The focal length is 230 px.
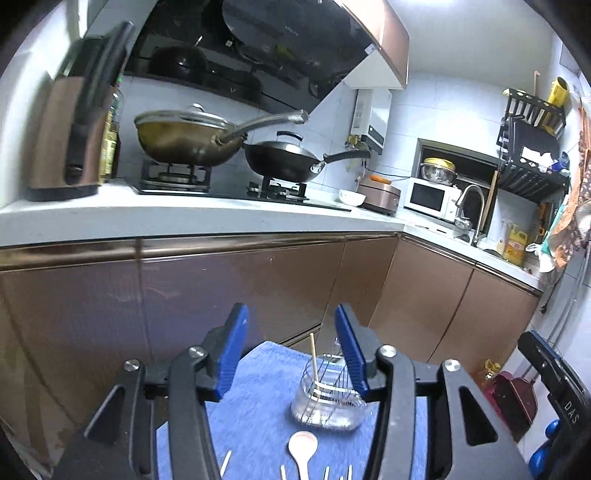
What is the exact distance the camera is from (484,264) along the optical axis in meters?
0.815

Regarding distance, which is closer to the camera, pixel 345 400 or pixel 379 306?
pixel 345 400

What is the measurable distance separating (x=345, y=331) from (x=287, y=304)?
0.501 meters

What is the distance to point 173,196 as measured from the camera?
1.145 feet

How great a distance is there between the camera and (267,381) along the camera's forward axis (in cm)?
42.9

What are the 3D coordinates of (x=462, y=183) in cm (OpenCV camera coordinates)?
(133.1, -50.7, 134.9)

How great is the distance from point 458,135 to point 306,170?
1443 mm

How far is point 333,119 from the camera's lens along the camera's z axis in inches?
51.03

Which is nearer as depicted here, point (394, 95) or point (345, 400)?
point (345, 400)

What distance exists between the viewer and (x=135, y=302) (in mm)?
288

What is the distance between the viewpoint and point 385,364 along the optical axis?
72mm

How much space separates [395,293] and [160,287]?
1.187 m

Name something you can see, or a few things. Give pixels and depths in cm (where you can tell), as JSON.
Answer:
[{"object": "blue mat", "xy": [259, 406], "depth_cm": 35.9}, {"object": "clear utensil holder", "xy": [328, 400]}, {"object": "pale spoon", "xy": [302, 448]}]

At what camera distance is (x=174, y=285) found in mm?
333

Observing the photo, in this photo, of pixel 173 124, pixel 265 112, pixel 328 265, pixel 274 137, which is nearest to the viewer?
pixel 173 124

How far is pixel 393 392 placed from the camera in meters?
0.057

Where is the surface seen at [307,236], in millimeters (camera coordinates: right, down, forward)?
(35, -28, 545)

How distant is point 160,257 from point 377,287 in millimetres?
1075
